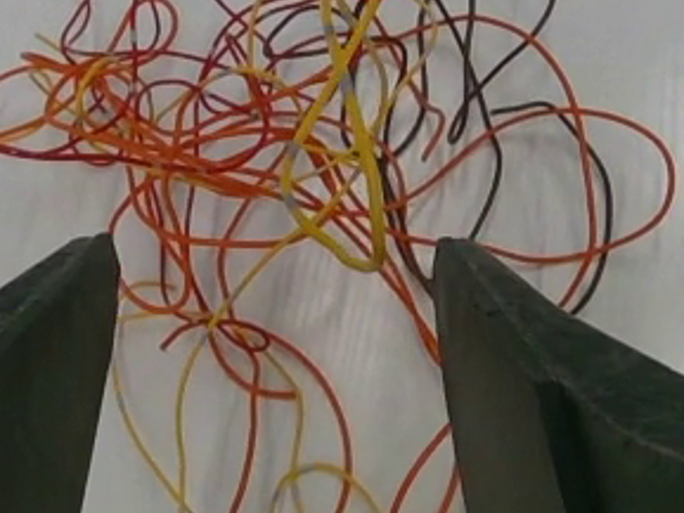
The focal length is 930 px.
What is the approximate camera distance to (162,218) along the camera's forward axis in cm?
30.1

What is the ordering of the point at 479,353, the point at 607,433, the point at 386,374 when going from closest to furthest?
the point at 607,433 → the point at 479,353 → the point at 386,374

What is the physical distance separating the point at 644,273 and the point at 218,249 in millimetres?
132

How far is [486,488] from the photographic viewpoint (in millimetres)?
112

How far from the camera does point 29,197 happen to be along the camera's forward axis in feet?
1.005

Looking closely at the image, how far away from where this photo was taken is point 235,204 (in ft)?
0.991

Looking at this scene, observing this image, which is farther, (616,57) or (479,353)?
(616,57)

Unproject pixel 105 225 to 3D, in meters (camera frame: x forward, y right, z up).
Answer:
(0.302, -0.078, 0.010)

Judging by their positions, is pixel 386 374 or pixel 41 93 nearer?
pixel 386 374

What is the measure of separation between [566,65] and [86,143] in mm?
165

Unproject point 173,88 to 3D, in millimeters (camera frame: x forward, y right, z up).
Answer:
(315, -58, 58)

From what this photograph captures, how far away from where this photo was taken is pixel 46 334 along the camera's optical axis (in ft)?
0.365

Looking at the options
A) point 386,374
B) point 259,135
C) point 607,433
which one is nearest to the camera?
point 607,433

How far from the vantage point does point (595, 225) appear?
0.293m

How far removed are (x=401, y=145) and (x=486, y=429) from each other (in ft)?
0.660

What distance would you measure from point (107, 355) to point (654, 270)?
0.642 ft

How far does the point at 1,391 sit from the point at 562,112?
24.2cm

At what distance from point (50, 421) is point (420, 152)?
0.207 meters

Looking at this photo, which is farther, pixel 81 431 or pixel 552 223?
pixel 552 223

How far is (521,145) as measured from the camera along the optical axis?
0.303 metres

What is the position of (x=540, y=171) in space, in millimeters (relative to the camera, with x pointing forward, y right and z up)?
(300, 64, 28)

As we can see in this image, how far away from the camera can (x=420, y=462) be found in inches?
10.84

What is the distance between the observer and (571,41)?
31.4cm
